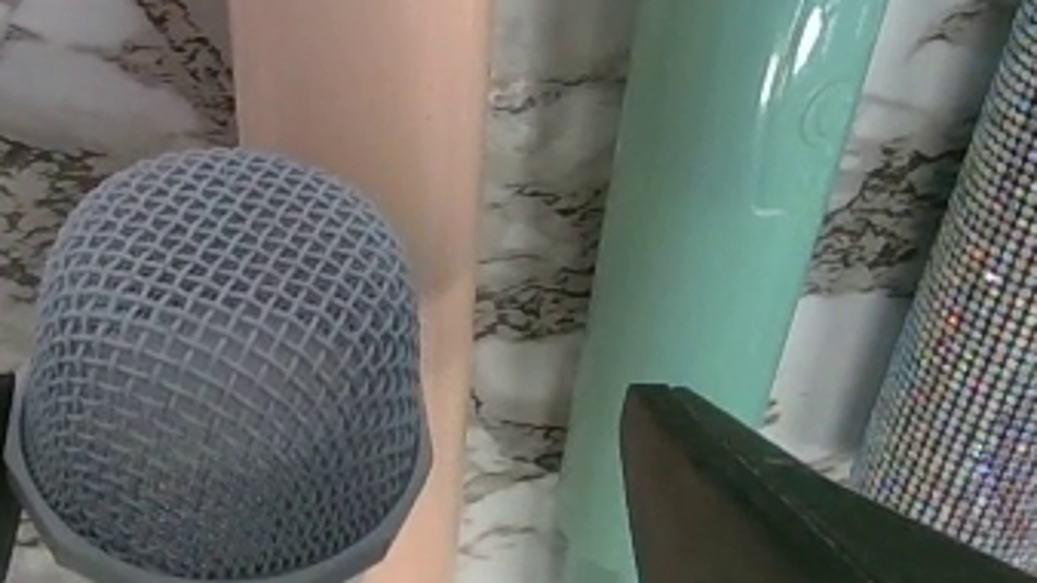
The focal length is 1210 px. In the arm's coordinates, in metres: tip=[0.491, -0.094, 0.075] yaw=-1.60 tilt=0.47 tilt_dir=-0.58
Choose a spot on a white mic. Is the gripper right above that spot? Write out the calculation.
White mic: at (219, 388)
Where the gripper would land: (334, 414)
Error right in the picture ≈ -0.016 m
Error up in the picture ≈ 0.018 m
Picture right, in the arm's axes = (cos(yaw), sin(yaw)) = (cos(-1.60), sin(-1.60)) = (-0.029, -1.000)
Picture up, in the arm's axes = (-sin(yaw), cos(yaw)) = (1.000, -0.029)
Move = error right × picture right + error up × picture up = -0.016 × (-0.029, -1.000) + 0.018 × (1.000, -0.029) = (0.018, 0.015) m
Target = tip + move = (0.491, -0.094) + (0.018, 0.015) = (0.509, -0.079) m
Distance to move = √(0.018² + 0.015²) = 0.023 m
Lined up (within 0.02 m)? 0.023 ≥ 0.02, so no
